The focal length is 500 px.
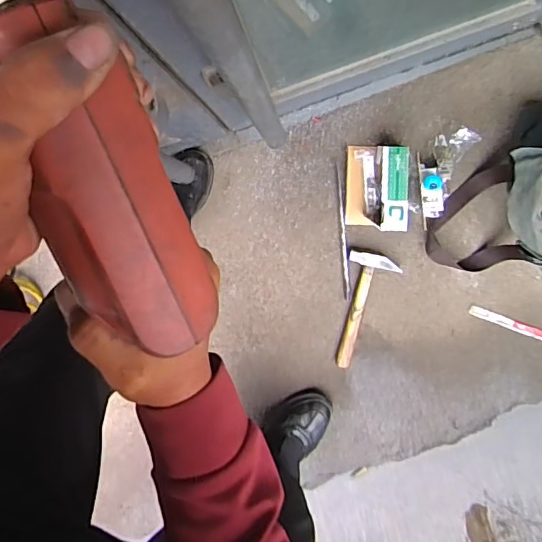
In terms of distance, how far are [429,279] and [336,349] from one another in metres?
0.23

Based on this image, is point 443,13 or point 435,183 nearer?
point 443,13

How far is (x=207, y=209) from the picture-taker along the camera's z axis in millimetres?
1024

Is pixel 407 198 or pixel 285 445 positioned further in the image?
pixel 285 445

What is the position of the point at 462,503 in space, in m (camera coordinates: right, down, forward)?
(0.365, 0.429, 1.079)

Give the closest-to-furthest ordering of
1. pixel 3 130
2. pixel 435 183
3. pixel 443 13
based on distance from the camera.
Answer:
pixel 3 130, pixel 443 13, pixel 435 183

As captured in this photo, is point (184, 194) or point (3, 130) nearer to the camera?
point (3, 130)

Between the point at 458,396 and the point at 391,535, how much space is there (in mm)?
306

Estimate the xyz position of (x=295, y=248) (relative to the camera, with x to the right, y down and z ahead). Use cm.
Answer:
(5.0, -5.4, 103.6)

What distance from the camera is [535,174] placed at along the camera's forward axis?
77.0 centimetres

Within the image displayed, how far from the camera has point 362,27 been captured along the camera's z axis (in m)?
0.68

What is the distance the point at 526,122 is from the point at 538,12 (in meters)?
0.18

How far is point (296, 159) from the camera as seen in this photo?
3.251 feet

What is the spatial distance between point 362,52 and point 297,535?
0.71 m

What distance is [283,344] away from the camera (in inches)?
42.79

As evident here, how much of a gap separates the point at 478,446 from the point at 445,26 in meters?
0.79

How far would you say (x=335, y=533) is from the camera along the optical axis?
1.14m

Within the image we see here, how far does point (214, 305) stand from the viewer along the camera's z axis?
0.778ft

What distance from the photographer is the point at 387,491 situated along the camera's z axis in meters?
1.12

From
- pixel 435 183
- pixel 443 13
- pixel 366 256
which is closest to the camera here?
pixel 443 13

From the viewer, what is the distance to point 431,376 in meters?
1.06

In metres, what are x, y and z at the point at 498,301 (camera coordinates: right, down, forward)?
(0.434, 0.046, 0.999)

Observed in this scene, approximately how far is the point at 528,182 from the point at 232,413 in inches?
25.92
